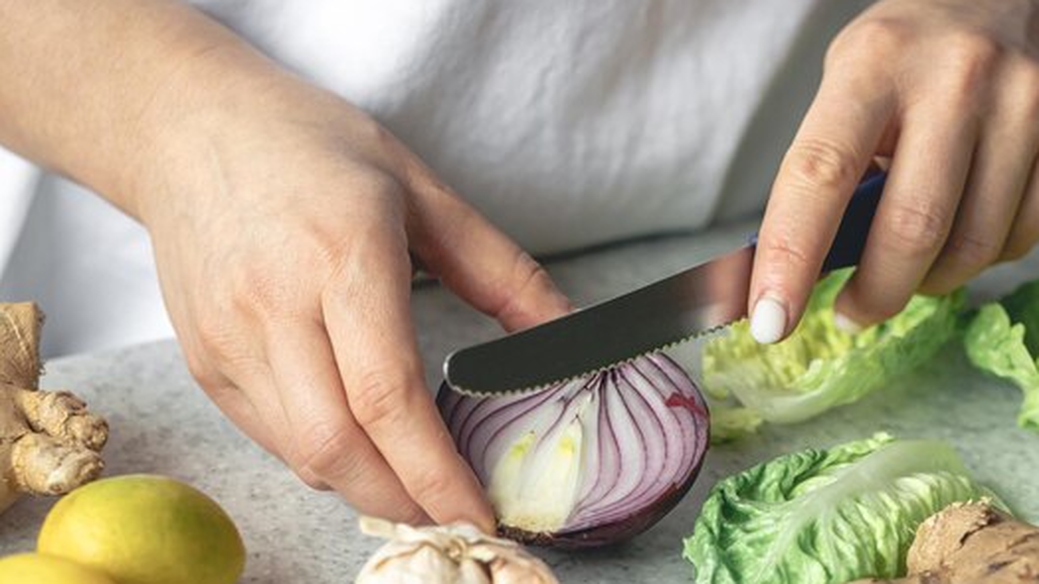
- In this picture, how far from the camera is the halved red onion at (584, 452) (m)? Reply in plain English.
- The depth of the halved red onion at (584, 452) is 0.709 m.
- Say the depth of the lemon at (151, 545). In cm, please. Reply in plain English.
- The distance between the lens and the lemon at (151, 545) is 66.1 cm.
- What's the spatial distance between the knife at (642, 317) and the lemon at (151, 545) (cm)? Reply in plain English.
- The knife at (642, 317) and the lemon at (151, 545) sit about 15.4 cm from each other.
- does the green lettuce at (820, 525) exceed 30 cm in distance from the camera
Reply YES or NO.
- YES
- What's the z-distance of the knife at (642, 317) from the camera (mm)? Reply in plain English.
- The knife at (642, 317) sits 720 mm from the camera.
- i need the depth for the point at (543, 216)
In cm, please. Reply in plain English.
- The camera is separated from the point at (543, 216) by 88.0 cm.
